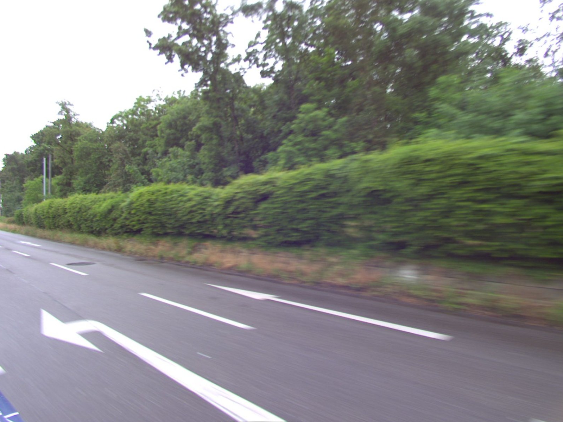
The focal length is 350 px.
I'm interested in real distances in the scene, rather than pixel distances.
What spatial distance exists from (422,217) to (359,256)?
150cm

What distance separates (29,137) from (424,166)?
7423 cm

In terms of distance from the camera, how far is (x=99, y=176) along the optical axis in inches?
1386

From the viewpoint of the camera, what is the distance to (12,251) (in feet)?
44.7

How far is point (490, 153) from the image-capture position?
5.70 m

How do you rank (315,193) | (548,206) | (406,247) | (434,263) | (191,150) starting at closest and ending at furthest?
(548,206) → (434,263) → (406,247) → (315,193) → (191,150)

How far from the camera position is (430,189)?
627 centimetres

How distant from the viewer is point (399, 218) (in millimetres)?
6883

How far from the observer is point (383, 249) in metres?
7.31

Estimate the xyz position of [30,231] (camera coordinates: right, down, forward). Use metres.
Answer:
(-19.83, 1.56, 26.60)

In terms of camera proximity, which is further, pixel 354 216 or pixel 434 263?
pixel 354 216

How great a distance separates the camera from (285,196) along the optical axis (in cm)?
850

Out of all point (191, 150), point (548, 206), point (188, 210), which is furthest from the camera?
point (191, 150)

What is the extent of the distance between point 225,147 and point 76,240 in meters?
9.91

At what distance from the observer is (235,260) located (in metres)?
9.80

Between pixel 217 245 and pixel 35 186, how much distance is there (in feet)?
185

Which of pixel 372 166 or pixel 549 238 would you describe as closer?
pixel 549 238

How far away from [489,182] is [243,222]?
19.9 ft

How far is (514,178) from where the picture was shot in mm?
5407

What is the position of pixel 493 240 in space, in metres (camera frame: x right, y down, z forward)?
(3.39, 0.45, 5.85)

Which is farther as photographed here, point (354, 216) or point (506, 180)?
point (354, 216)

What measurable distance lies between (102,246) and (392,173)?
13897 mm

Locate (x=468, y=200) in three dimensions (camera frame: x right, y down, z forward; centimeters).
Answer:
(302, -16, 589)
